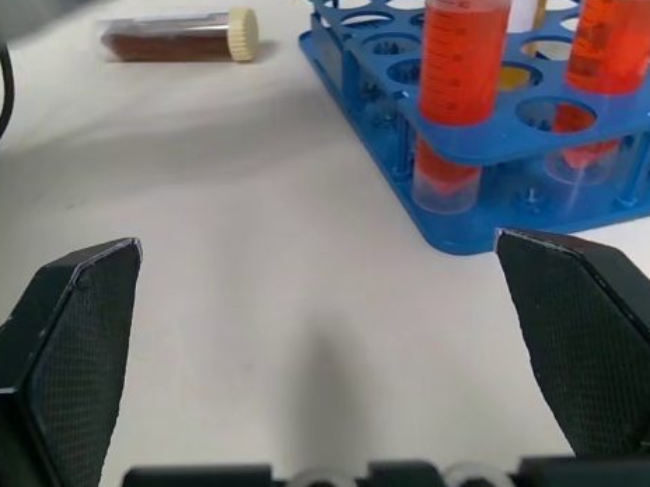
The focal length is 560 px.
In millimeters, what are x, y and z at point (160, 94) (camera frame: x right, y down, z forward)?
(-101, -92, 334)

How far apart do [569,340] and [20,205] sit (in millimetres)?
250

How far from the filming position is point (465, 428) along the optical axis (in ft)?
0.521

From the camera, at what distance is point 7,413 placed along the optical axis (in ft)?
0.187

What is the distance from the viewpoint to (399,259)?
215 millimetres

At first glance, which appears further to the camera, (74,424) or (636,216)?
(636,216)

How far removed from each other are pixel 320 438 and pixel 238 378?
34 mm

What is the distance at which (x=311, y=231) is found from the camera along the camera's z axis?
228 mm

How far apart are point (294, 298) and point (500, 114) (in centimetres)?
10.1

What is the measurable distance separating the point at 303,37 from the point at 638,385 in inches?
13.71

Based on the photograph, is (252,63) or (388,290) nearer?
(388,290)

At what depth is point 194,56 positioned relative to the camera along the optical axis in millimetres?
360

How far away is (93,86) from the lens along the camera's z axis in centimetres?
34.8

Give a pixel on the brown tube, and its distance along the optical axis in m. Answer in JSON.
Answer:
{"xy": [178, 37], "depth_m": 0.348}

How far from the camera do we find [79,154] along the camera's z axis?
284 millimetres

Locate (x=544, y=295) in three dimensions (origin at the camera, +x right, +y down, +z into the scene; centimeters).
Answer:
(3.4, 0.8, 9.1)

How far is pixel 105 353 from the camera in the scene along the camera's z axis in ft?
0.262

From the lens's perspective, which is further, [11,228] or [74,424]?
[11,228]
